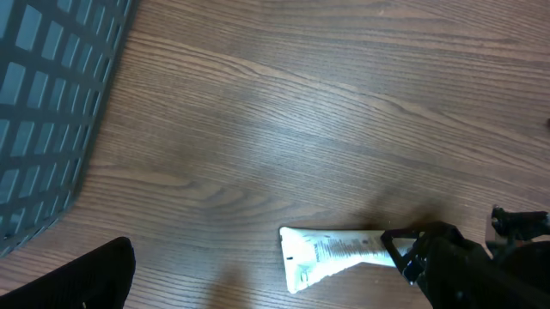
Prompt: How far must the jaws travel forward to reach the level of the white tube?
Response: ~7.3 inches.

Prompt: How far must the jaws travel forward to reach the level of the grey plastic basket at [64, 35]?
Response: ~5.8 inches.

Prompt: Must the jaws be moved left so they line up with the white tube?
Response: No.

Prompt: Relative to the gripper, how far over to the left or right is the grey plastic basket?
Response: Left by 6.1 inches.

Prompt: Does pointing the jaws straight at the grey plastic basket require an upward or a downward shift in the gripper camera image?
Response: Up.

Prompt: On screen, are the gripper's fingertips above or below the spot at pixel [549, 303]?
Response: Above.

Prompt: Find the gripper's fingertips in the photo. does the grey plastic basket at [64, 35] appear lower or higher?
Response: Higher.

